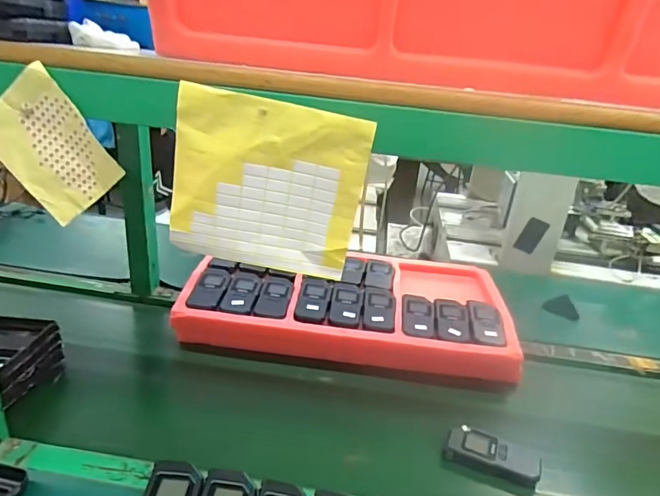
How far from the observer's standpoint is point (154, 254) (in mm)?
872

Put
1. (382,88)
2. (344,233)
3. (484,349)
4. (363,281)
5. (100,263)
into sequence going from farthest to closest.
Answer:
(100,263) > (363,281) > (484,349) > (344,233) > (382,88)

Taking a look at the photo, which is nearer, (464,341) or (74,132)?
(74,132)

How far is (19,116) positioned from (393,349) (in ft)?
1.925

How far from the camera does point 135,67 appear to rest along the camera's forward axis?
400 millimetres

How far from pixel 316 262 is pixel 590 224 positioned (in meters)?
1.013

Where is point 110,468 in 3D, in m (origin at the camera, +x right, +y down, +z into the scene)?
(-0.255, 0.256, 0.546)

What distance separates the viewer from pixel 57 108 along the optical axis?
16.09 inches

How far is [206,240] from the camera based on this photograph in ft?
1.453

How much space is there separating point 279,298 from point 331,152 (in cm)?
45.4

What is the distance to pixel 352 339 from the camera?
76.7 cm

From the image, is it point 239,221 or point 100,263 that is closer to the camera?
point 239,221

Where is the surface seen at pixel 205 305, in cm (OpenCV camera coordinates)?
(-20.8, 9.6, 78.3)

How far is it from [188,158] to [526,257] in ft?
2.965

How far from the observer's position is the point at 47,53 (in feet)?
1.289

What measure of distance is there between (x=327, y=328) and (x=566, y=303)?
51.3 cm

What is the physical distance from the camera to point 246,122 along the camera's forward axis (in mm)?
396

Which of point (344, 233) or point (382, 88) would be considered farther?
point (344, 233)

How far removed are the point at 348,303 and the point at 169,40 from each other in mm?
525

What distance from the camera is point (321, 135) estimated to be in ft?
1.291

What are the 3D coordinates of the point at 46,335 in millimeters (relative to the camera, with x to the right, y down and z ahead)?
(-404, 124, 670)

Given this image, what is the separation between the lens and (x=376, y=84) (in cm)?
39.4

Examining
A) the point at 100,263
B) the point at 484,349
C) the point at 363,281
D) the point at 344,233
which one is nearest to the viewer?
the point at 344,233
